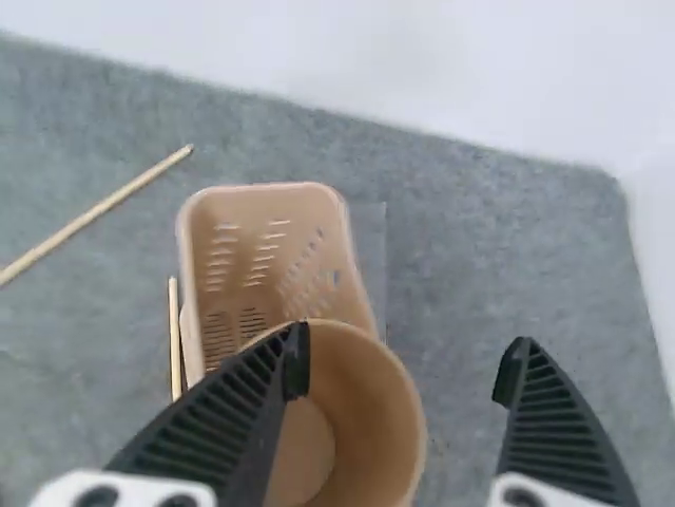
* **camera-to-spot at pixel x=529, y=280 distance (inches):** 17.7
* **the spot at pixel x=466, y=188 camera range (inches):** 18.4
* **camera range to the spot at pixel x=333, y=153 (inches):** 17.1
* **farther from viewpoint the spot at pixel x=120, y=196 vs the spot at pixel x=480, y=114:** spot at pixel x=480, y=114
* **the spot at pixel x=316, y=156 compared to the spot at pixel x=137, y=458, nearer:** spot at pixel x=137, y=458
* **direct distance the spot at pixel x=316, y=156–the spot at pixel x=333, y=153 (inches):** 0.7
* **distance the spot at pixel x=529, y=280 to the spot at pixel x=466, y=188 (inches):** 4.2
